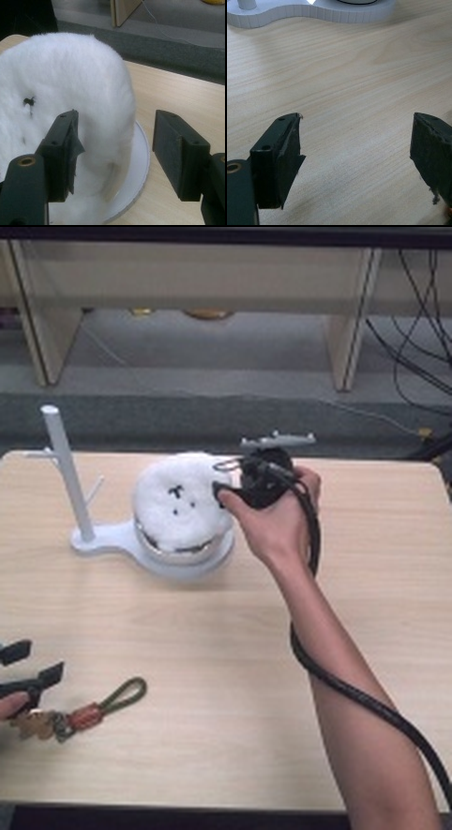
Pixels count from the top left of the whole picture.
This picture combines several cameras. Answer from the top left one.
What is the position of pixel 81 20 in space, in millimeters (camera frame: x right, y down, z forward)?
(-274, -791, 1742)

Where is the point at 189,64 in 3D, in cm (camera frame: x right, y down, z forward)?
(48.2, -30.3, 131.4)

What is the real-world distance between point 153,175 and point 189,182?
0.173m

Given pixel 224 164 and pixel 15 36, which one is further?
pixel 15 36

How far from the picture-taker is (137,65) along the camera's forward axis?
36.7cm

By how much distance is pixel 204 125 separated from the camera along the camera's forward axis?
0.281 m

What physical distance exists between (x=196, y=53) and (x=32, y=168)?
1.472 metres

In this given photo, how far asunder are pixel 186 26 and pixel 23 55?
1643 mm

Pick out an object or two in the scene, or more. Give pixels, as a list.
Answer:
- fluffy white plush toy [59, 108]

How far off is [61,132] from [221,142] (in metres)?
0.245

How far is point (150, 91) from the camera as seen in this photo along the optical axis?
32.6 centimetres

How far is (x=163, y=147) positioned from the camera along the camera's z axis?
0.310 ft

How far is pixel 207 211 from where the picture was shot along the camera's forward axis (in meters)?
0.072

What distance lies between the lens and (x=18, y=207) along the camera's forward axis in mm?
47

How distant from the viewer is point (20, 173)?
0.059m

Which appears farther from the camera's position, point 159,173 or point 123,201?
point 159,173

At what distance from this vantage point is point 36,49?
129 mm

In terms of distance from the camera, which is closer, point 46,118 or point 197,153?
point 197,153
